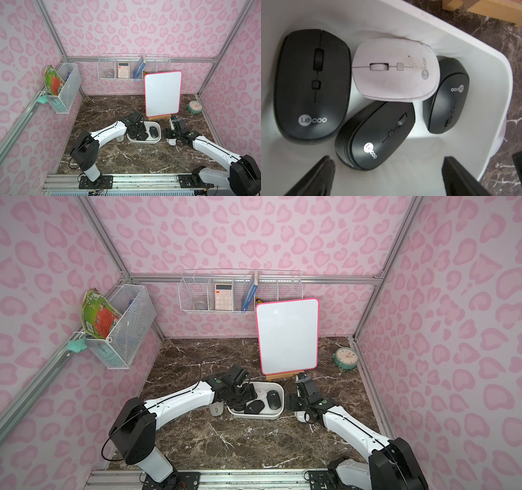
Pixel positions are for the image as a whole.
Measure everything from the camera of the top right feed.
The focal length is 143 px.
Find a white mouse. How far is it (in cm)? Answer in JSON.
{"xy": [396, 70], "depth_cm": 13.4}
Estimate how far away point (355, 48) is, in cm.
14.7
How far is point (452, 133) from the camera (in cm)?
21.9
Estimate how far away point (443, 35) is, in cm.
11.8
